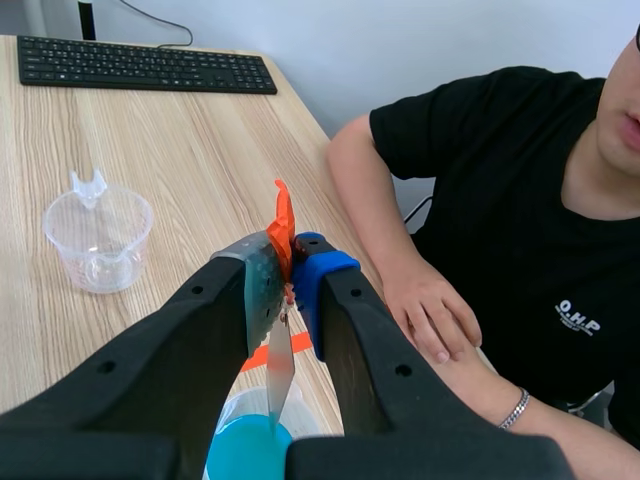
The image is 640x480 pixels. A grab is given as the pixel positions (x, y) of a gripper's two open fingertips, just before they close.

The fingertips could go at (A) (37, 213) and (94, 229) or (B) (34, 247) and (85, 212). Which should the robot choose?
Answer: A

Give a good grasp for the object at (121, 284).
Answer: [[126, 243], [166, 248]]

